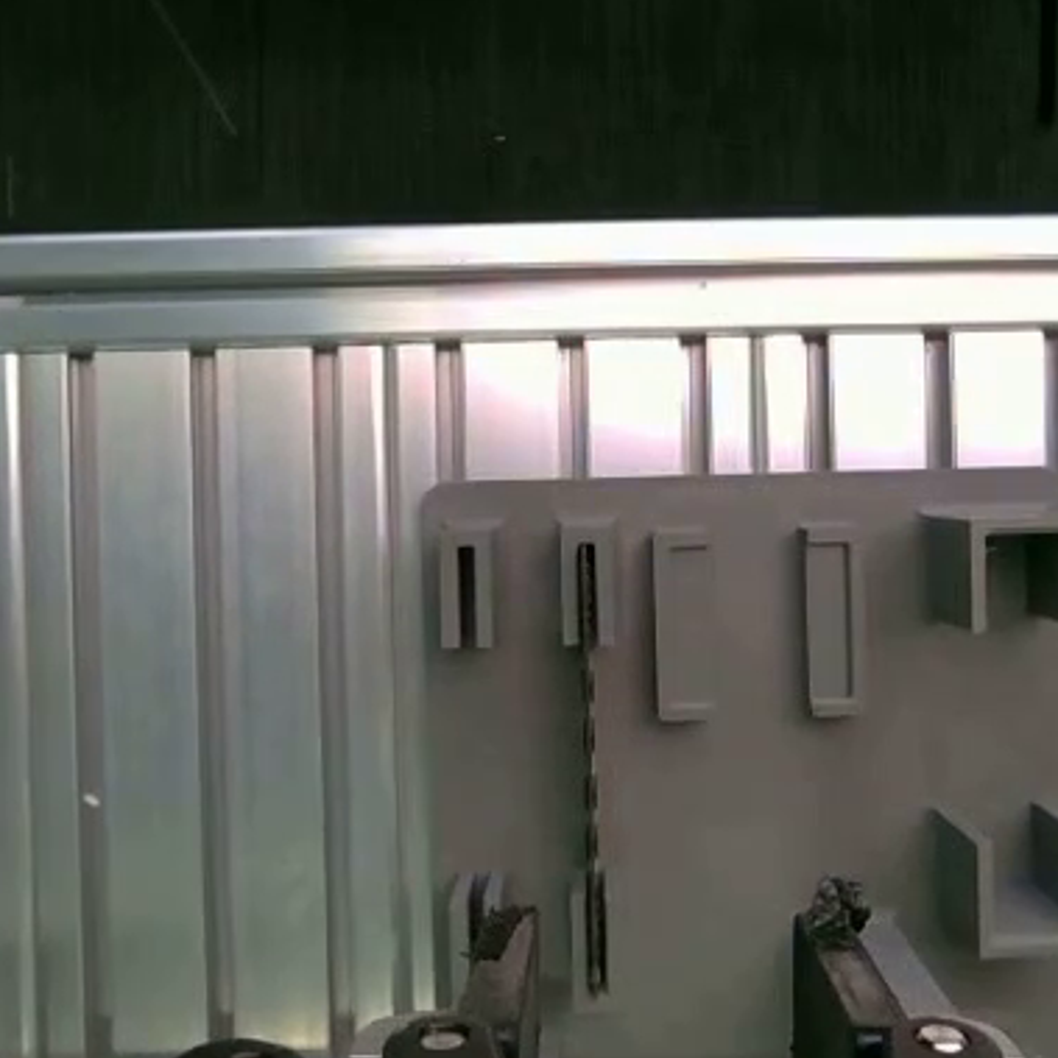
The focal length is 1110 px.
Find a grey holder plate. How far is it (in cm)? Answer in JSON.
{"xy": [808, 718], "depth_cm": 35.1}
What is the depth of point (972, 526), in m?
0.314
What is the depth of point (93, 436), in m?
0.356
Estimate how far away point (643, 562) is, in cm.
35.0
